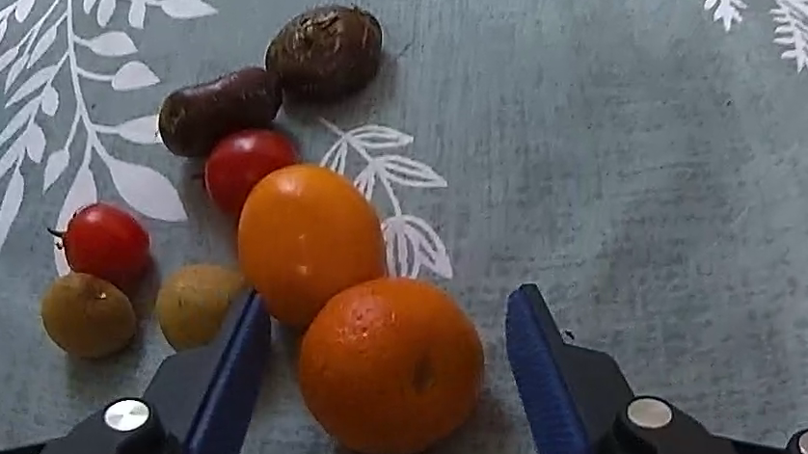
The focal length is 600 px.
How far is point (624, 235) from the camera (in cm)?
14.9
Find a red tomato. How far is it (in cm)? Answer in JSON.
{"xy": [240, 162], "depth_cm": 16.8}
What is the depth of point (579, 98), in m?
0.185
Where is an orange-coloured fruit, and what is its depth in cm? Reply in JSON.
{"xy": [390, 366], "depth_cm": 10.9}
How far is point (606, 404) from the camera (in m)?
0.079
